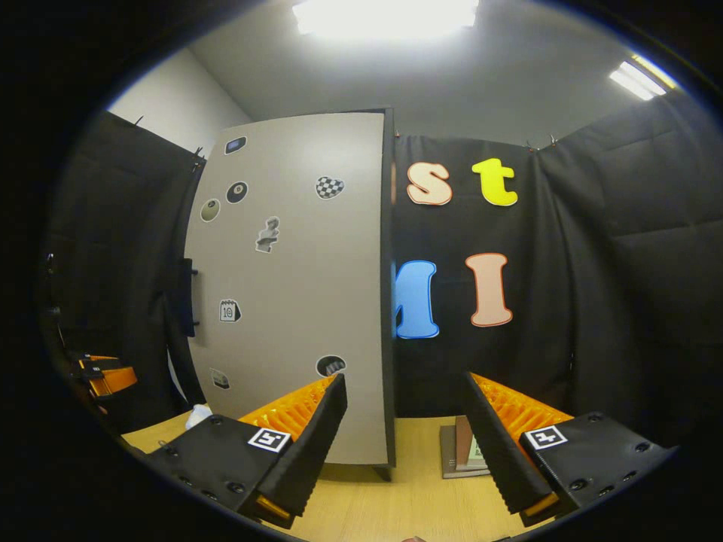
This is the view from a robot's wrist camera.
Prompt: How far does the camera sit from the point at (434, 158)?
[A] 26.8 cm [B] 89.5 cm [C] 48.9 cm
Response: [B]

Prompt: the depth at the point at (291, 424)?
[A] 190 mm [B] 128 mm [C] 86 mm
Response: [C]

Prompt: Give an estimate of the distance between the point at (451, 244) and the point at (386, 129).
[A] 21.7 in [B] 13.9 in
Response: [A]

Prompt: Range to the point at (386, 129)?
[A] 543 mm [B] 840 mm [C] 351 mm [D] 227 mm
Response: [C]

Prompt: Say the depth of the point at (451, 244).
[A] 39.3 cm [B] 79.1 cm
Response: [B]

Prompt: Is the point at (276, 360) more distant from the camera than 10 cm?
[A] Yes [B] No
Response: [A]

